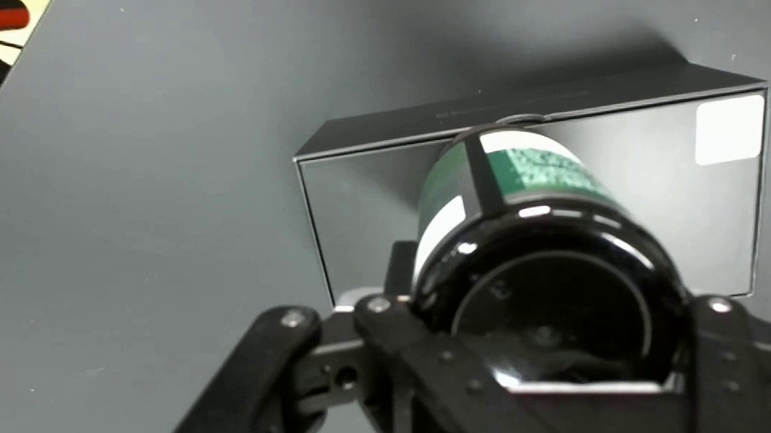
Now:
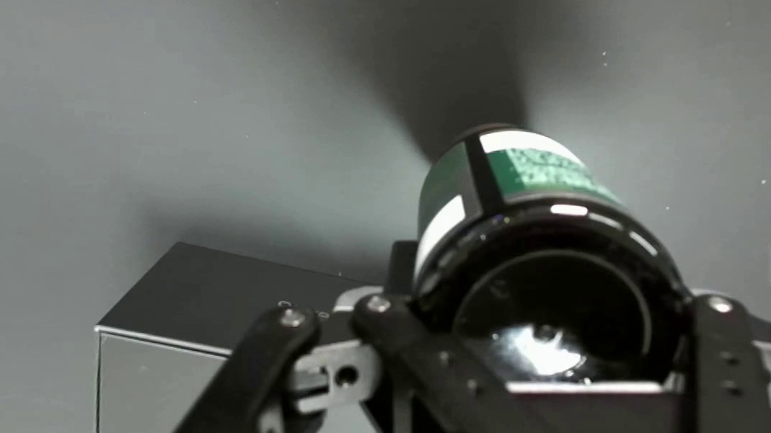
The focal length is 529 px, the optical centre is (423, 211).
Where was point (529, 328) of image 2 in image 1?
moved
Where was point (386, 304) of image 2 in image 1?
on the gripper
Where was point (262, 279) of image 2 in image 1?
[413, 112]
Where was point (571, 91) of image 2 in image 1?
out of view
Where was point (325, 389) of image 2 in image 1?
on the gripper
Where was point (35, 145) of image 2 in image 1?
[186, 75]
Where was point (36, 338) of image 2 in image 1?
[241, 266]
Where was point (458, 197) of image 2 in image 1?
moved
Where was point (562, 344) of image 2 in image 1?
moved
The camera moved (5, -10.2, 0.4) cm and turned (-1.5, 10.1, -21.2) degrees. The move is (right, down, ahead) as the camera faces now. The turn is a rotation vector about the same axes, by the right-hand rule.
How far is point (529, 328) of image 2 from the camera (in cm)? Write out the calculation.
In image 1: it moved, so can't triangulate
Depth by eye ≈ 12.8 cm
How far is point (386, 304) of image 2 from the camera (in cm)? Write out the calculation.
In image 1: it moves with the camera, so can't triangulate
Depth by eye ≈ 12.1 cm
